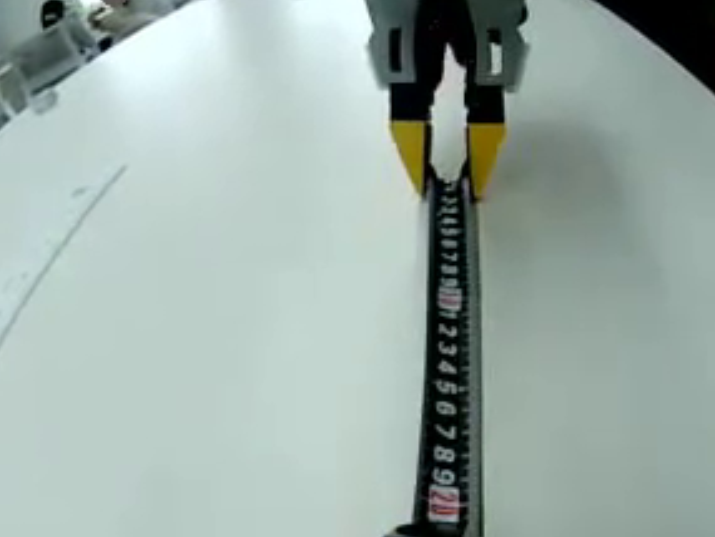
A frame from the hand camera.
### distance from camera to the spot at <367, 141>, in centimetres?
40.9 centimetres.

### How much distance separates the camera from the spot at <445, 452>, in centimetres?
18.2 centimetres.

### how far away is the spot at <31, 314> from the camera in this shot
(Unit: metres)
0.330 metres.

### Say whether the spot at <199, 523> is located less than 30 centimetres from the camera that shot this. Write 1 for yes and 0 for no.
1

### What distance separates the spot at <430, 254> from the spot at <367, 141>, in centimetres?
17.2 centimetres.

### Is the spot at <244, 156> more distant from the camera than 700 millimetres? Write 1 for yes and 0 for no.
0

